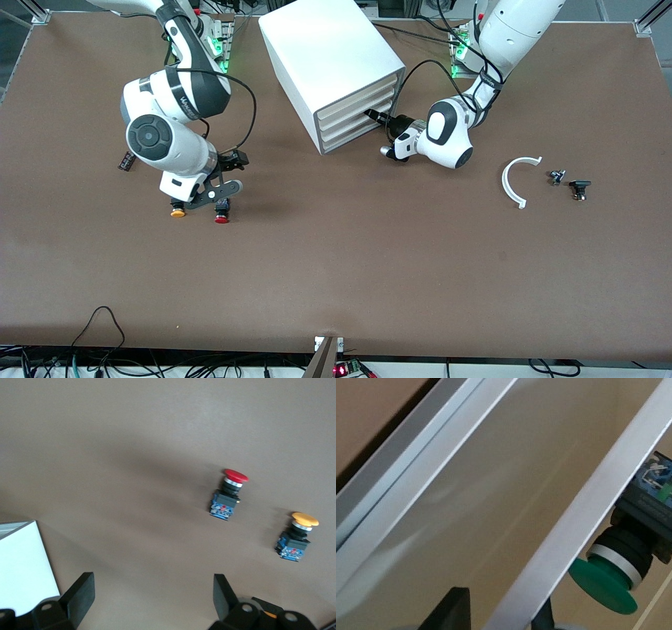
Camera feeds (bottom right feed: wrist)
In the image from the wrist camera, what shift lines the gripper up on the green button at (638, 537)? -> About 7.8 cm to the right and 1.3 cm up.
Distance from the jaw tips to the green button at (638, 537) along the approach axis? -> About 6.2 cm, forward only.
